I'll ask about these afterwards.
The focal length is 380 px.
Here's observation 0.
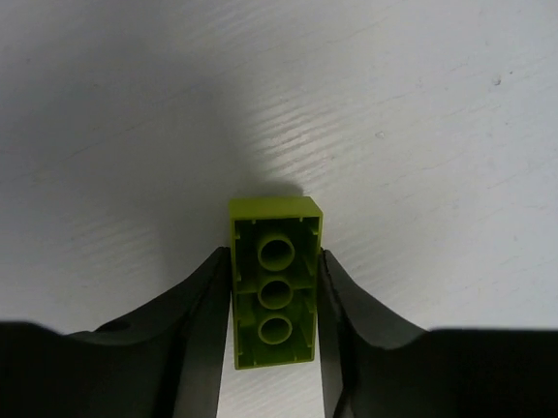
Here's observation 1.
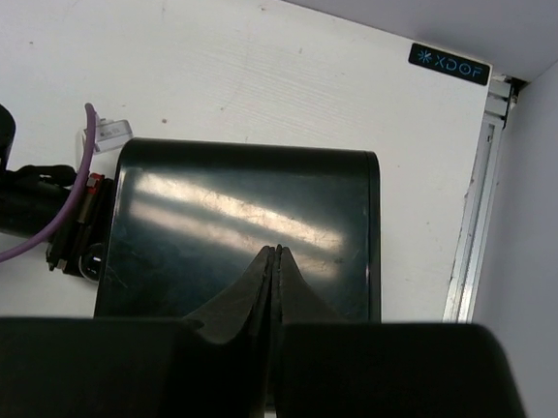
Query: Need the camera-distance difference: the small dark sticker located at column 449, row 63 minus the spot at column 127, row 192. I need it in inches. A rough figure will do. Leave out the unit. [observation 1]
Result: 9
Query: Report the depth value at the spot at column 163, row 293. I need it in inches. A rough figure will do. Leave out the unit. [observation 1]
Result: 10
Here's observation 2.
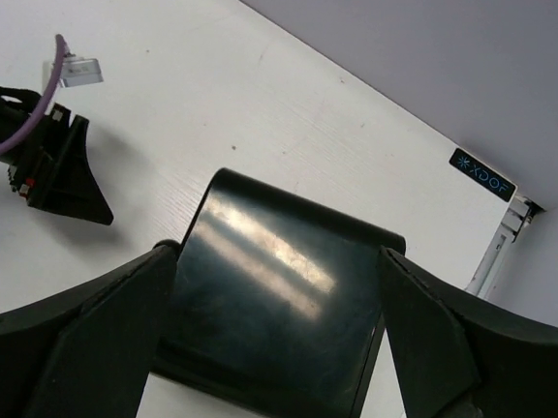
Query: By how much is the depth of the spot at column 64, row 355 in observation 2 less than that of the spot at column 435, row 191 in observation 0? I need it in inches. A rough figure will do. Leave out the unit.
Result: 3
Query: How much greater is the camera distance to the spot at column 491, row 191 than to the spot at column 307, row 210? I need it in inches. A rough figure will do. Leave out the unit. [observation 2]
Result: 9
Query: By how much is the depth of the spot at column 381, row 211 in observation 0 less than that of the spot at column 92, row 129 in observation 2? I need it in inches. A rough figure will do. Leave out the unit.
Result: 15
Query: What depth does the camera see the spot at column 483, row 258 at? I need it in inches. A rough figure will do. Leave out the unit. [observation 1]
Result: 18
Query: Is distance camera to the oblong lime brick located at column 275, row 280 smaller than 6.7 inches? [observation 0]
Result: Yep
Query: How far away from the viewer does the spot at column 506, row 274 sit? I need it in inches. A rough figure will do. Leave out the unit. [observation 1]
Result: 17
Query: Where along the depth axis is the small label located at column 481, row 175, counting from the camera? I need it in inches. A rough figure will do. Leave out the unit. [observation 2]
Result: 23
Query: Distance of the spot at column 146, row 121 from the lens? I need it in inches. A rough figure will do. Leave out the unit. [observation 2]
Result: 22
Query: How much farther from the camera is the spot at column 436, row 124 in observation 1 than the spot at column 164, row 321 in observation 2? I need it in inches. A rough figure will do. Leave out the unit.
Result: 7
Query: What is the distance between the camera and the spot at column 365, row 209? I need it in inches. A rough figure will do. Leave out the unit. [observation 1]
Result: 10
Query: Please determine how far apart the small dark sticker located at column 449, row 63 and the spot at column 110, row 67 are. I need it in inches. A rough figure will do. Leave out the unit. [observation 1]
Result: 18
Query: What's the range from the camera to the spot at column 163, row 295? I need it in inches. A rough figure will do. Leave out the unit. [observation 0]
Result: 4
